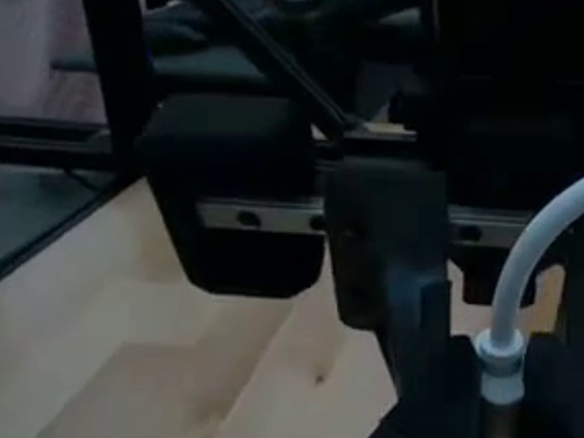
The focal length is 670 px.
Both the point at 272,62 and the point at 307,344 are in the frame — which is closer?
the point at 307,344

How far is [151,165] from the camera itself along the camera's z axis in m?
0.18

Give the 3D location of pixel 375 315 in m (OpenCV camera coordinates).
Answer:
(0.022, 0.025, 0.171)

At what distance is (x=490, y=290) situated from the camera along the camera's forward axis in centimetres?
19.3

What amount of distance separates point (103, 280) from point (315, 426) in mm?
205

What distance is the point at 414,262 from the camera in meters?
0.15

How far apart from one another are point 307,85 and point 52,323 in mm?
260

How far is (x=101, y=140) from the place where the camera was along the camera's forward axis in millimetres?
641

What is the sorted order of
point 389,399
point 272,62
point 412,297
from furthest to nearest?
point 272,62 → point 389,399 → point 412,297

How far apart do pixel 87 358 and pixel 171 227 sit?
0.23 meters

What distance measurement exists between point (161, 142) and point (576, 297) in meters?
0.11

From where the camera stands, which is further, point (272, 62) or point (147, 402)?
point (272, 62)

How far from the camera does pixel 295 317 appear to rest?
1.365 feet

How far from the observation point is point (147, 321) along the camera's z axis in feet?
1.40

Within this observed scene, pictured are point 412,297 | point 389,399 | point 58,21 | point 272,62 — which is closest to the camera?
point 412,297

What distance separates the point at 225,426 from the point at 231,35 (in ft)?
1.07

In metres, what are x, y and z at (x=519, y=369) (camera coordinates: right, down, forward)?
(0.032, 0.021, 0.088)

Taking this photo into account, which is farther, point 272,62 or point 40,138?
point 40,138

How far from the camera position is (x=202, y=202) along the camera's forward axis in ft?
0.62

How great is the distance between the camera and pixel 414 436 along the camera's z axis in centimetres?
6.7

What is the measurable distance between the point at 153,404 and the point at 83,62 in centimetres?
66.4

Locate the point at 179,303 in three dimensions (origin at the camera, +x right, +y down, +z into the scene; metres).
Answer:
(-0.068, 0.054, 0.441)

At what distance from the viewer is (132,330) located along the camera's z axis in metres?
0.42
